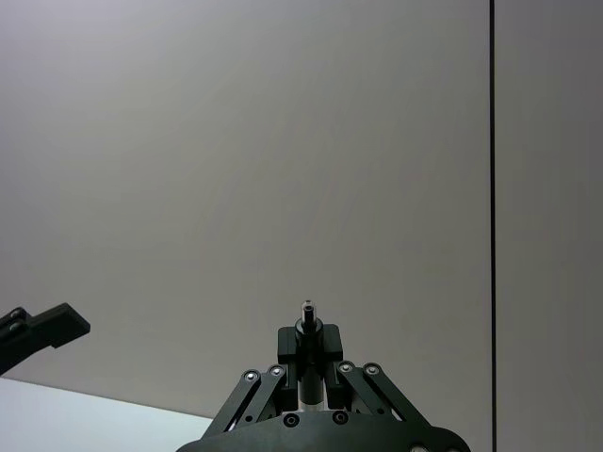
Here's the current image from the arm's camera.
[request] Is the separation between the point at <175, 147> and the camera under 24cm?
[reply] No.
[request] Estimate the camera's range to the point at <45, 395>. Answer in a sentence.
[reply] The point at <45, 395> sits 65.4cm from the camera.
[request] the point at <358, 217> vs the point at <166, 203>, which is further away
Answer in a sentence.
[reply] Of the point at <358, 217> and the point at <166, 203>, the camera is farther from the point at <166, 203>.
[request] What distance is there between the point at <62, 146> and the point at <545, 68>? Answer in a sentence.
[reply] Between the point at <62, 146> and the point at <545, 68>, the distance is 63.8cm.
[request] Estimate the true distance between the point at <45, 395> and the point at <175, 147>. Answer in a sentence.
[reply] As the crow flies, the point at <45, 395> to the point at <175, 147> is 52.1cm.
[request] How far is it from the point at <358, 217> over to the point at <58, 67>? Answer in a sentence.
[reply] The 3D distance between the point at <358, 217> and the point at <58, 67> comes to 49.3cm.
